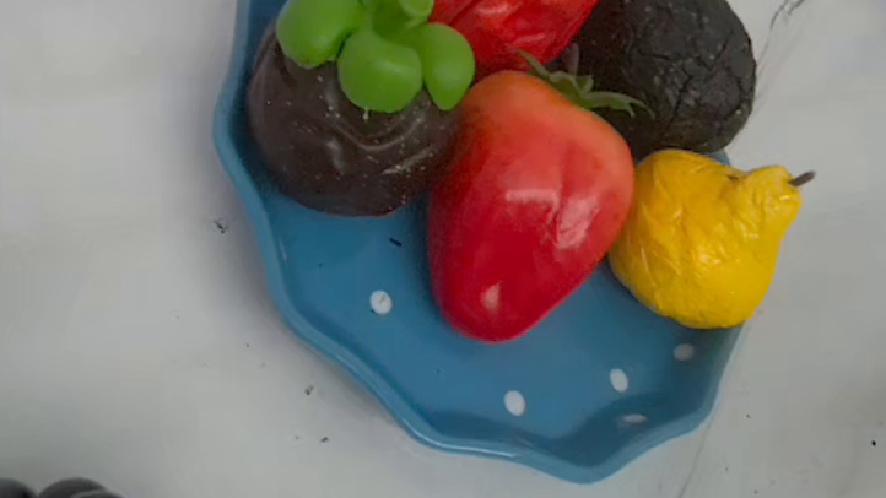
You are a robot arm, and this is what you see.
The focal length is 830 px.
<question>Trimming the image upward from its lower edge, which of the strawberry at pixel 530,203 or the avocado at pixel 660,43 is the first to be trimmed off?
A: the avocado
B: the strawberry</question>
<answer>B: the strawberry</answer>
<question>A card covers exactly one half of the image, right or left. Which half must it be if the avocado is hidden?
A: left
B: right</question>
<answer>B: right</answer>
